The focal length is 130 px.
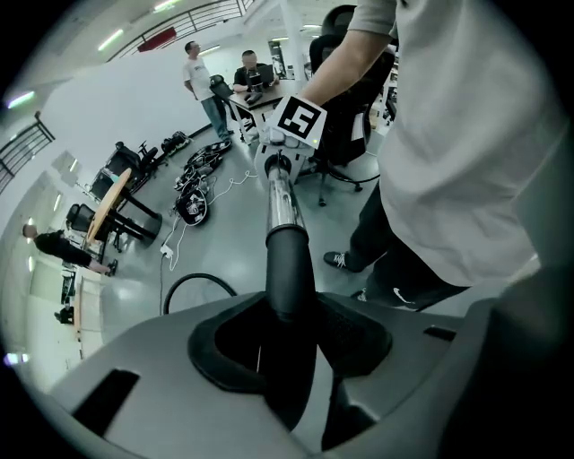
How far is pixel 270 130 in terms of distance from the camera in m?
0.198

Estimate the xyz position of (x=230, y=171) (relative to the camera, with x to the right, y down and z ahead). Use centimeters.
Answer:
(-75.8, -73.2, 166.2)

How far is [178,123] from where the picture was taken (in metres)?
2.288

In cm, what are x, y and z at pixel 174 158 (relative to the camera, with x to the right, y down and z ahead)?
(-265.1, -161.3, 245.5)

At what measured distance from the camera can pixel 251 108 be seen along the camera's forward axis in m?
0.712

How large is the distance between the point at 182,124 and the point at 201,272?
369.9cm

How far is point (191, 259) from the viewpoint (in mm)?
1154

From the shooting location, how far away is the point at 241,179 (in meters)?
1.532

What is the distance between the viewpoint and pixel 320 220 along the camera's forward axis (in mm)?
1119

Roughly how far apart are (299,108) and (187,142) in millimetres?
3947

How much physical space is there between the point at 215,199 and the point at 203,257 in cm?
69.0

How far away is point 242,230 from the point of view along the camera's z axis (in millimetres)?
1207

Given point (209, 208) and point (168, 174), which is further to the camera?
point (168, 174)

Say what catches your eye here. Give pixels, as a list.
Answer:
- black handle [289, 268]

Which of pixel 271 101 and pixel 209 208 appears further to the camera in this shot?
pixel 209 208

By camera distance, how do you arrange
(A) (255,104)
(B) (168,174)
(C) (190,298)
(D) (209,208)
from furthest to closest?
(B) (168,174), (D) (209,208), (C) (190,298), (A) (255,104)

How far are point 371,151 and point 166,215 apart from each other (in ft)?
9.528

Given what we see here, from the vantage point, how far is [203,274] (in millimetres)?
1045
